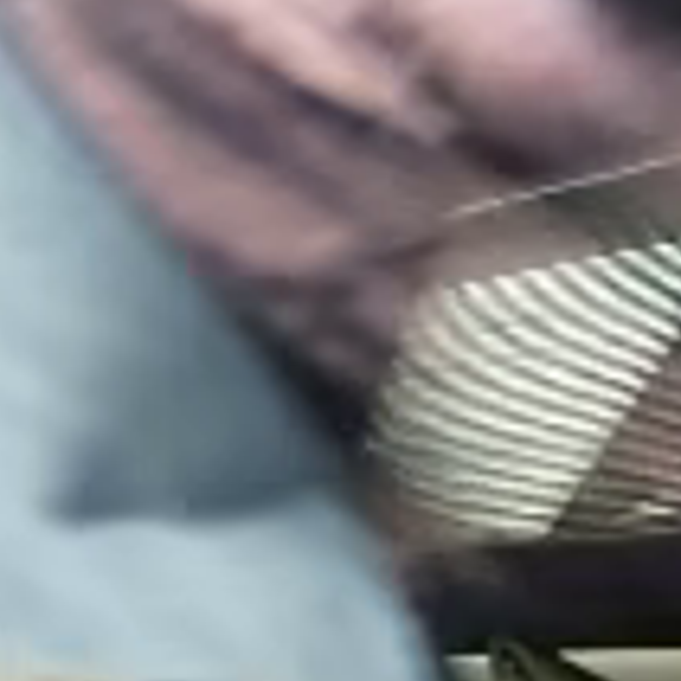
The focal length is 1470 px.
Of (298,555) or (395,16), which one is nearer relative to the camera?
(395,16)

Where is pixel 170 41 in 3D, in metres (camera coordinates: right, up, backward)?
(-0.015, 0.027, -0.133)

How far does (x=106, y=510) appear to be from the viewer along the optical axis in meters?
0.189

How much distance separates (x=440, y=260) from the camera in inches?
5.62

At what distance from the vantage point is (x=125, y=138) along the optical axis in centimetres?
14.2

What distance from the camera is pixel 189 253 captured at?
151 mm

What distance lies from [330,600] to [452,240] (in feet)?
0.216

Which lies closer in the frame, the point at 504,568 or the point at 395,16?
the point at 395,16

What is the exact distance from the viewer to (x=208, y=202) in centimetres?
14.5

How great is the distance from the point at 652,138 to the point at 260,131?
0.114 ft

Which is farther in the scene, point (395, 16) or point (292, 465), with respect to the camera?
point (292, 465)

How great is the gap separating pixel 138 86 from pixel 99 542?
78 mm

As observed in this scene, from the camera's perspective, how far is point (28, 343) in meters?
0.168

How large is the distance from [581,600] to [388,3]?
81 mm

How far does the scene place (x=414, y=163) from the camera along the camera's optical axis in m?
0.135

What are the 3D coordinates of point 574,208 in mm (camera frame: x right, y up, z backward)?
(20, 11, -134)

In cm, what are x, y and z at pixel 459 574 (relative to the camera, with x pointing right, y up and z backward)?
(1.4, -2.8, -17.8)

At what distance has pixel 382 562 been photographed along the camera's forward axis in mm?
181

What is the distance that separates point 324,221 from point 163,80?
2.0cm

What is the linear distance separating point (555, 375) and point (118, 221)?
4.7 centimetres

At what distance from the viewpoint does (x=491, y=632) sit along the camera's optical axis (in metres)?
0.185
